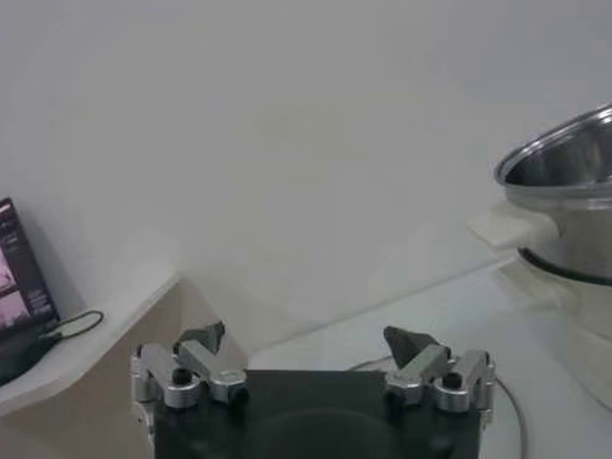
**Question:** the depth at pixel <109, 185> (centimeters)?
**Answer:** 75.3cm.

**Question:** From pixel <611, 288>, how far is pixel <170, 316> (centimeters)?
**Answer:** 72.0cm.

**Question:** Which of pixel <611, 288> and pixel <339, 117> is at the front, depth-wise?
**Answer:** Pixel <611, 288>.

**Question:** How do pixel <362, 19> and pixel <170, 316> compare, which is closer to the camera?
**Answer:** Pixel <362, 19>.

